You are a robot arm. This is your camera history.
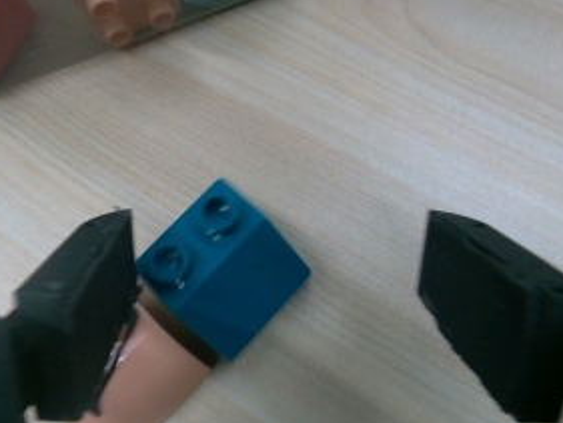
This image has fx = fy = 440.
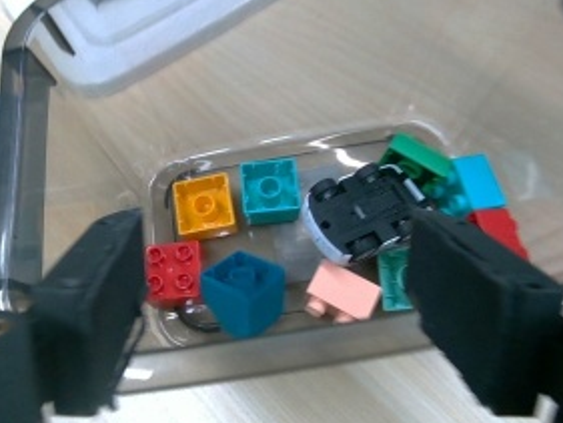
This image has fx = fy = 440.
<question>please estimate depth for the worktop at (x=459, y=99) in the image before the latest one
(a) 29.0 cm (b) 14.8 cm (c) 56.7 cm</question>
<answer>b</answer>
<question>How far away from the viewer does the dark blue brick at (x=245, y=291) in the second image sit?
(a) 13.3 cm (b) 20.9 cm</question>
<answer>b</answer>
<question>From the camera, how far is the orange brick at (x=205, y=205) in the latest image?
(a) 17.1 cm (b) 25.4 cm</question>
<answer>b</answer>
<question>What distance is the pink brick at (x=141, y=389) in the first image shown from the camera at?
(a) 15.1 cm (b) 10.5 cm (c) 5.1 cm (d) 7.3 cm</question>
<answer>b</answer>
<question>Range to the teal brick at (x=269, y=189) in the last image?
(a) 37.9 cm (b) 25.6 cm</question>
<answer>b</answer>
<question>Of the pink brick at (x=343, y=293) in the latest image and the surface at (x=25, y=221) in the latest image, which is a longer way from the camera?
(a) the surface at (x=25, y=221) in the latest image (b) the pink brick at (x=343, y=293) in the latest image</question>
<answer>b</answer>
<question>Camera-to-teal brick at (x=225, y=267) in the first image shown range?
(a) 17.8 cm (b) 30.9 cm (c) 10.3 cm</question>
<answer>c</answer>
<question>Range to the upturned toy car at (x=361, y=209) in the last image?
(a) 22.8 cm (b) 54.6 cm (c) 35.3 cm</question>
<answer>a</answer>
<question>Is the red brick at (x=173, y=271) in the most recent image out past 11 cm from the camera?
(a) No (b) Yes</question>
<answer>b</answer>
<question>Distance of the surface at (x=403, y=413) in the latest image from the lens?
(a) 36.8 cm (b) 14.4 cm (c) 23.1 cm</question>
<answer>c</answer>
